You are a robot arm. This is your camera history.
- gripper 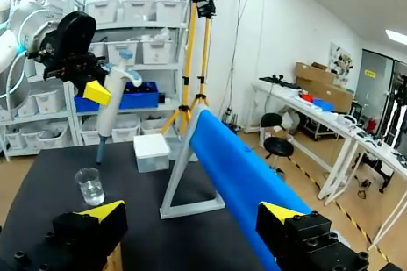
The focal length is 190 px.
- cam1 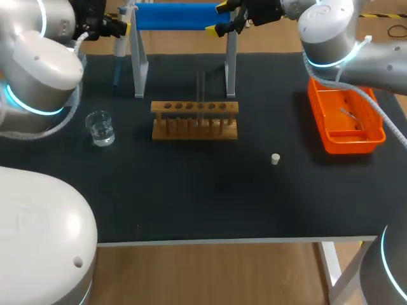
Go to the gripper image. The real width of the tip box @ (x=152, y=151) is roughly 4.3 inches.
